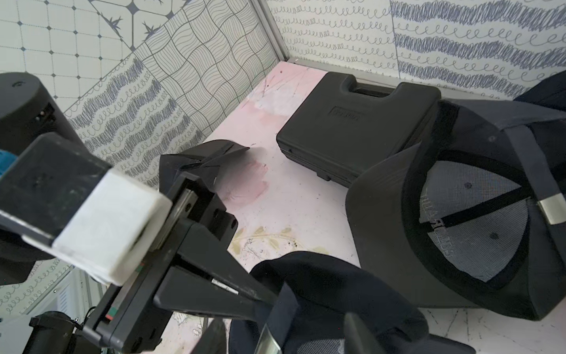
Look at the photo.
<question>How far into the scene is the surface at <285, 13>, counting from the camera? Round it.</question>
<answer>It's about 27 inches away.</answer>
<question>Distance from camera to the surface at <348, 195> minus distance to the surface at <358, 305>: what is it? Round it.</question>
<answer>9 inches behind.</answer>
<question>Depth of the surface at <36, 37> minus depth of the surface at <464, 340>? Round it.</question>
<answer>The surface at <36, 37> is 8 inches farther back.</answer>
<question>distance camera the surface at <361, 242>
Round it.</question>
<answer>Its depth is about 15 inches.</answer>
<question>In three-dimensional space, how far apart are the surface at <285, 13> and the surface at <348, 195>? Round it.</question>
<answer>Close to 21 inches.</answer>
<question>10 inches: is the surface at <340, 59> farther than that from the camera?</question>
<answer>yep</answer>
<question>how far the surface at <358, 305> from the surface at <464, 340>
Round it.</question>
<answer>It comes to 9 inches.</answer>
